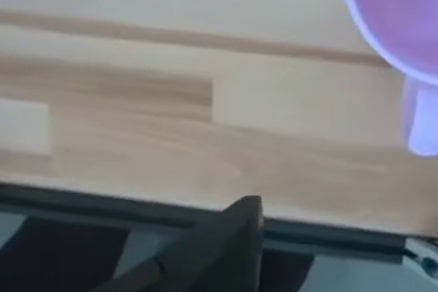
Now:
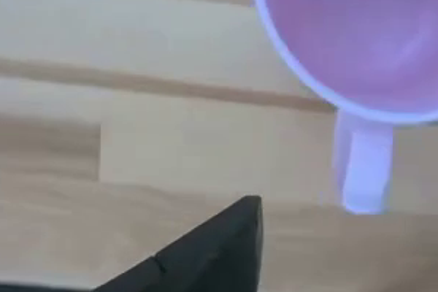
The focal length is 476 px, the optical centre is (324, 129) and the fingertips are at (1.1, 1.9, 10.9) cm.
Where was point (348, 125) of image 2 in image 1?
[416, 84]
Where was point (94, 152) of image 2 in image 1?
[208, 100]
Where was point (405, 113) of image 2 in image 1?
out of view
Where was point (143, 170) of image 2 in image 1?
[248, 115]
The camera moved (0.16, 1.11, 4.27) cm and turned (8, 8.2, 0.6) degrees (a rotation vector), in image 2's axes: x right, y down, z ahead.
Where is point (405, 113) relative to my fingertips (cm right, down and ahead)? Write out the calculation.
In image 1: out of view, so can't triangulate
Depth by eye ≈ 13.1 cm
Right of the camera = (x - centre x) · depth / focal length = (405 - 324) · 13.1 / 476 = 2.2 cm
Down from the camera = (y - centre y) · depth / focal length = (113 - 129) · 13.1 / 476 = -0.4 cm
From the fingertips = (right, down, depth) - fingertips = (2.2, -0.4, 13.1) - (1.1, 1.9, 10.9) = (1.1, -2.3, 2.2) cm
If I closed now, would that point be between the fingertips? no
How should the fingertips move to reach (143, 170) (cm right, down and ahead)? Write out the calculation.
In image 1: (248, 115)
Lens distortion: small
Corrected for the turn = (248, 115) rotated by (-8, -8.2, -0.6) degrees = (175, 184)
Shift in x = 175 - 143 = 32 px
Pixels from centre = 175 - 324 = -149 px
Depth = (focal length · move right - pixels from centre · move ahead) / shift = (476 · 0.16 - (-149) · 4.27) / 32 = (76.16 - (-636.23)) / 32 = 712.39 / 32 = 22.3 cm
Right of the camera = (x - centre x) · depth / focal length = (143 - 324) · 22.3 / 476 = -8.5 cm
Down from the camera = (y - centre y) · depth / focal length = (170 - 129) · 22.3 / 476 = 1.9 cm
From the fingertips = (right, down, depth) - fingertips = (-8.5, 1.9, 22.3) - (1.1, 1.9, 10.9) = (-9.6, 0.0, 11.4) cm
If I closed now, would that point be between the fingertips? no
